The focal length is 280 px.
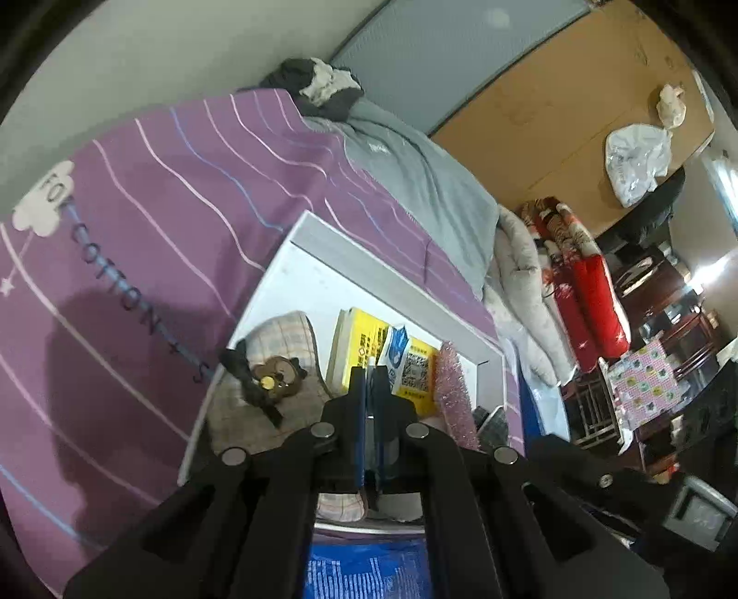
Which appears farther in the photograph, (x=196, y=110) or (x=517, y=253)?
(x=517, y=253)

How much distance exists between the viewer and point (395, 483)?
0.210ft

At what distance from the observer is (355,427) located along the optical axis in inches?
3.19

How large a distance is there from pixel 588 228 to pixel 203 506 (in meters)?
1.367

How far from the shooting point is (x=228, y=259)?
17.7 cm

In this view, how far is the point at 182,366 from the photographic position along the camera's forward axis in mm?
133

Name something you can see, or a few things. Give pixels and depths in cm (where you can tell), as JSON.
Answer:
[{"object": "thin white-and-blue sachet", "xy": [371, 364]}, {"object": "pink sparkly cloth", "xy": [454, 391], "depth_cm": 20.4}, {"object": "bear charm", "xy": [277, 378], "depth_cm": 13.6}, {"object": "yellow packet", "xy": [364, 341], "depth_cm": 20.7}]

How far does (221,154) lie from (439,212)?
503 mm

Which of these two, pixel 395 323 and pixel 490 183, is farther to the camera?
pixel 490 183

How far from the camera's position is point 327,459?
71 mm

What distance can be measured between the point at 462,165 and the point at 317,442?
3.002 feet

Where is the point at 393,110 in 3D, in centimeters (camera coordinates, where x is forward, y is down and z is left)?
(78.4, -64.8, -9.1)

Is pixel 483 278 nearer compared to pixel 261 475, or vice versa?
pixel 261 475

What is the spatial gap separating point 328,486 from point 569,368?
3.516 ft

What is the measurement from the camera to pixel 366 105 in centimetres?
65.2

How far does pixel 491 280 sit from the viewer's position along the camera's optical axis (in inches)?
29.47

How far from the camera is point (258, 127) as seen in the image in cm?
25.3

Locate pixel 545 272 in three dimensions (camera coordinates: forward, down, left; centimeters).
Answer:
(66.2, -8.7, -49.2)
